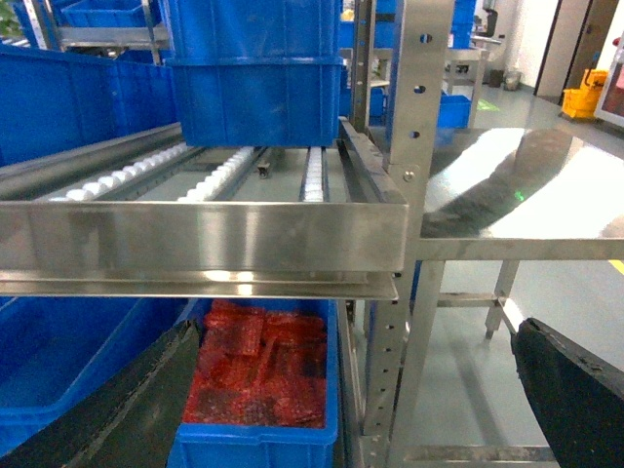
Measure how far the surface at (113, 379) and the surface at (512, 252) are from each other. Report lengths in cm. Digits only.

60.0

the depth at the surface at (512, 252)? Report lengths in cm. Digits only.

57.8

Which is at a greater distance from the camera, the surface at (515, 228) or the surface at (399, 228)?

surface at (515, 228)

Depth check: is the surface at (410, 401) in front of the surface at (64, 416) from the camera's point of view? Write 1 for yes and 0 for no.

0

